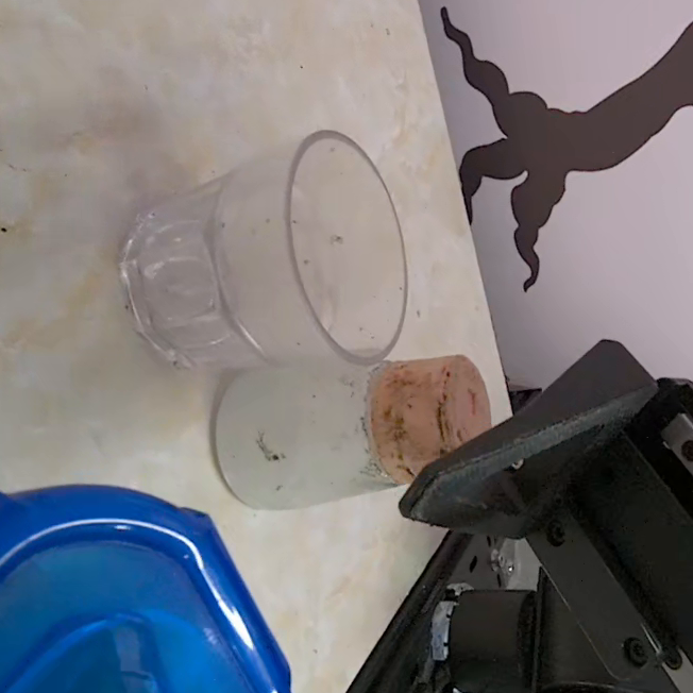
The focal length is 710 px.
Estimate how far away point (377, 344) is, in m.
0.286
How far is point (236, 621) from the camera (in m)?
0.115
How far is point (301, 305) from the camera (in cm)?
24.3
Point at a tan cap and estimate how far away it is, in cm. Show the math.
Pixel: (429, 400)
Edge pixels: (370, 426), (491, 411)
Size in the image = sqrt((491 - 370)^2 + (426 - 411)^2) = 122 px
True size: about 5.3 cm
Depth = focal length * true size / size in the image = 710 * 5.3 / 122 = 30.8 cm
